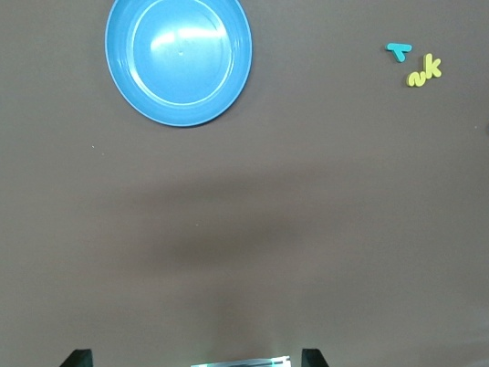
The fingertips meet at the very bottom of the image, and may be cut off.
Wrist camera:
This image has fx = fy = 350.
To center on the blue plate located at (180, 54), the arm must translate left.
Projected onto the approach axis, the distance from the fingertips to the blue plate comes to 350 mm.
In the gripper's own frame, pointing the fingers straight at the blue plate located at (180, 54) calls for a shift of 47 mm to the left and 267 mm up.
